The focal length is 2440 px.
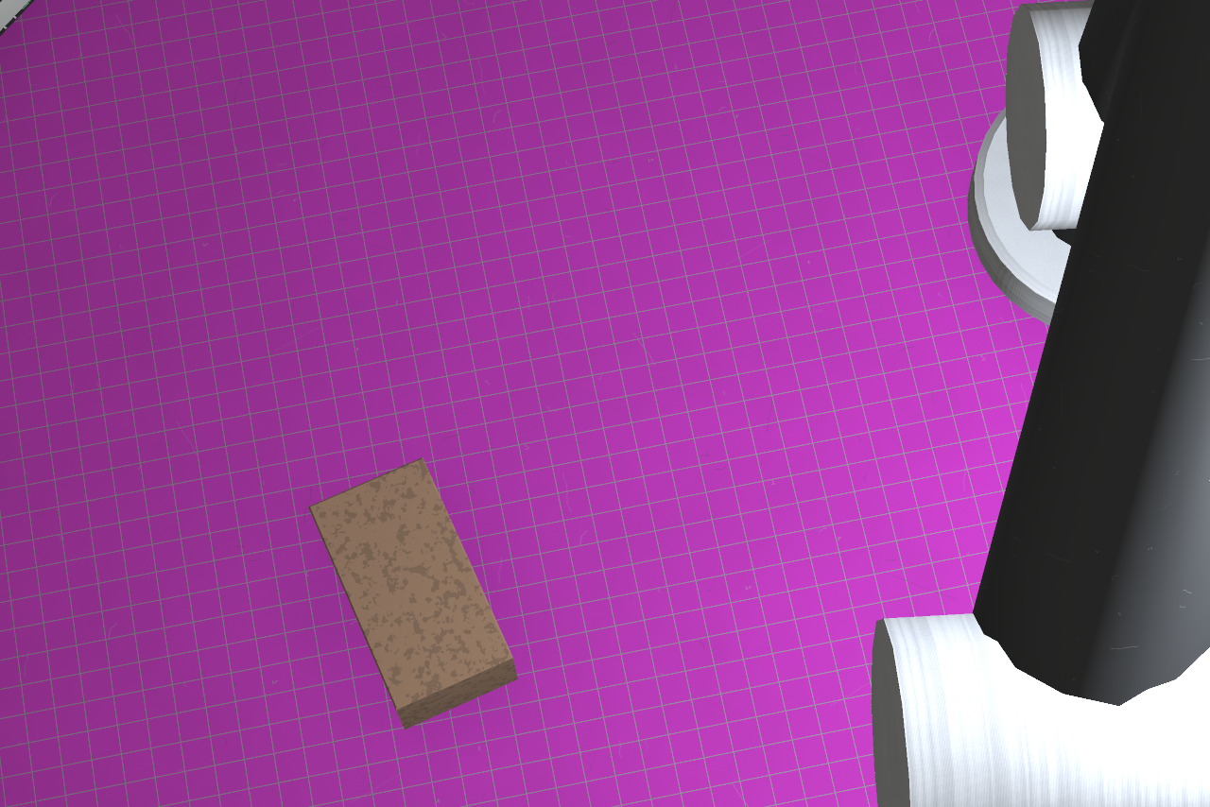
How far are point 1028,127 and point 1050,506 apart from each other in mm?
365

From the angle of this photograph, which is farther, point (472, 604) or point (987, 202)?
point (987, 202)

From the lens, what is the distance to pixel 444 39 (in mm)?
1235

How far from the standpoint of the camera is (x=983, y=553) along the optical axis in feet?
3.75

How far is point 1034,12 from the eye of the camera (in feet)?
3.48

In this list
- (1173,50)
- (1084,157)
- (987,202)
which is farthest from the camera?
(987,202)

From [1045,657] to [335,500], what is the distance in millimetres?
441

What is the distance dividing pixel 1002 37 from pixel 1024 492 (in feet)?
1.70

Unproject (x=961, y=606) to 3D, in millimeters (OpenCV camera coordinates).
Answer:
(166, 94, 1134)

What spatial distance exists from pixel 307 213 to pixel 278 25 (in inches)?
4.16

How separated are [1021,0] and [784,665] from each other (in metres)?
0.37

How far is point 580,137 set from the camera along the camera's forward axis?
1216 millimetres

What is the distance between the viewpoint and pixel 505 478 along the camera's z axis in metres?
1.16

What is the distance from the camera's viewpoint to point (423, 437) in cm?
116.6

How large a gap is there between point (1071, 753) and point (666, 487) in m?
0.43

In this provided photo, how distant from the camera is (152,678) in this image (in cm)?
112.9

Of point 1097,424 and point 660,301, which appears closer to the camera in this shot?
point 1097,424

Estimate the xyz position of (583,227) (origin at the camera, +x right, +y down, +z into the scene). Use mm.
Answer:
(-10, -87, 1200)

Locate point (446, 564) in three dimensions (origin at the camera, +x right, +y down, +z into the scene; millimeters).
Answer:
(-71, 72, 1099)

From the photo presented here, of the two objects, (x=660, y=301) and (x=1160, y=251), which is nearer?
(x=1160, y=251)

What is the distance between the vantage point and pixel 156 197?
3.967 ft

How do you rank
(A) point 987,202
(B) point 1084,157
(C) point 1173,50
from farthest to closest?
(A) point 987,202 > (B) point 1084,157 > (C) point 1173,50

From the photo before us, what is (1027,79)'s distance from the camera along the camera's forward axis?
1078mm
